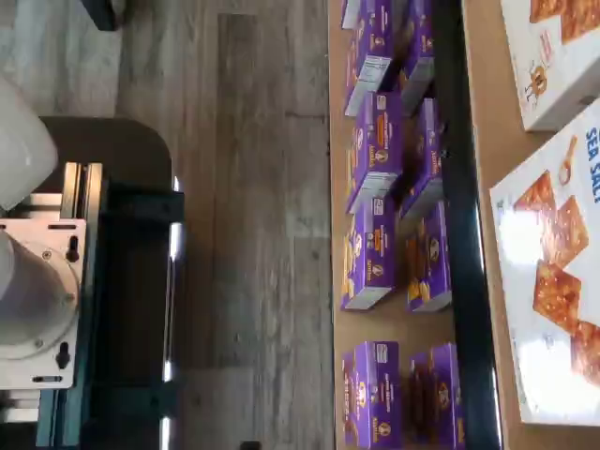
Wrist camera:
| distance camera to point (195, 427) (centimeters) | 94.1 |
